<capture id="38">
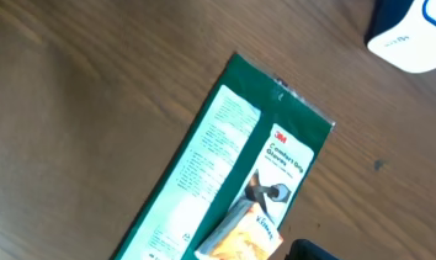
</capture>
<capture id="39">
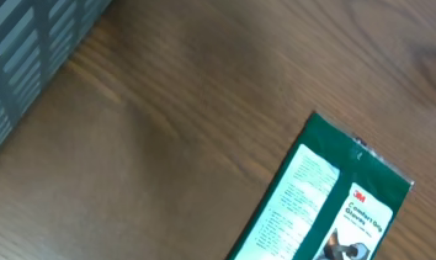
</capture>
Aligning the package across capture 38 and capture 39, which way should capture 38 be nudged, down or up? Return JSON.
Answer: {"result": "down"}
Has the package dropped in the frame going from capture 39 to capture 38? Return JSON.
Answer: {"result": "no"}
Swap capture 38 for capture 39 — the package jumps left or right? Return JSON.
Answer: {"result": "right"}
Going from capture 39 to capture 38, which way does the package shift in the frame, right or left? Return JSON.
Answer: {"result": "left"}
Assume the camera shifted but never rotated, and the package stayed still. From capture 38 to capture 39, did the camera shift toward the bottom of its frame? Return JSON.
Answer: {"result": "no"}
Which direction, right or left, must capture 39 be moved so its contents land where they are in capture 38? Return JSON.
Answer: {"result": "left"}
